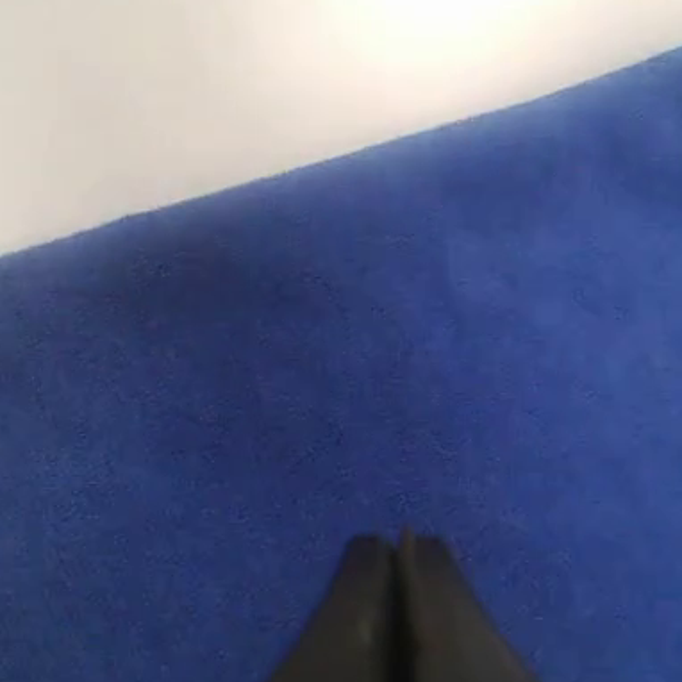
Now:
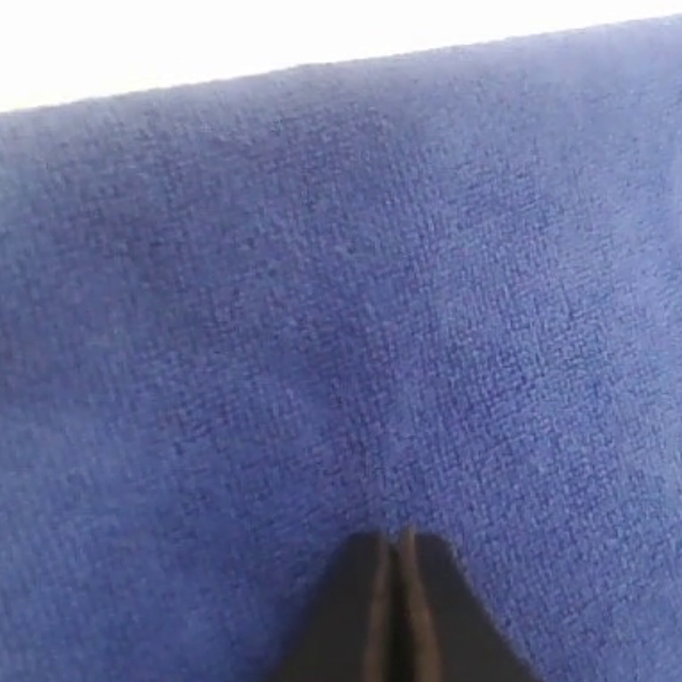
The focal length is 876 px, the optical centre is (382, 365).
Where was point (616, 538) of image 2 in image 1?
hidden
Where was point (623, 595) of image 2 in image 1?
hidden
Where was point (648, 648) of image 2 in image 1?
hidden
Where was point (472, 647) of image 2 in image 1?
on the gripper
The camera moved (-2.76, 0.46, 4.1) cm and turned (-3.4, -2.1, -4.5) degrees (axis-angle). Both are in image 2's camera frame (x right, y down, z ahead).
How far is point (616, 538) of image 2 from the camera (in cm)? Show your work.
Match in image 1: hidden, so can't triangulate
Depth by eye ≈ 12.7 cm
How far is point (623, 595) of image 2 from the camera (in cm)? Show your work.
Match in image 1: hidden, so can't triangulate
Depth by eye ≈ 12.7 cm
